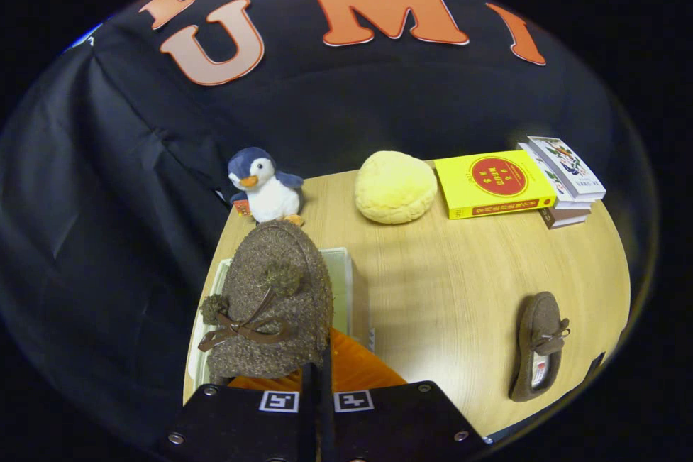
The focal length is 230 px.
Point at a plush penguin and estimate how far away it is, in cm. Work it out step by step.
Location: (272, 187)
Endpoints: (235, 185), (301, 185)
Size in the image = 301 − 235 = 66 px
True size ≈ 14.6 cm
Depth = focal length × true size / size in the image = 230 × 14.6 / 66 = 50.9 cm
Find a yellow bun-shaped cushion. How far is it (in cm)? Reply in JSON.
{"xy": [394, 180], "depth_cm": 40.3}
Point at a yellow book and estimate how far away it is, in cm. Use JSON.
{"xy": [492, 182], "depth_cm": 39.6}
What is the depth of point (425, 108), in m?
0.476
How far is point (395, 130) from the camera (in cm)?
56.1
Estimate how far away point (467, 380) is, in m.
0.246
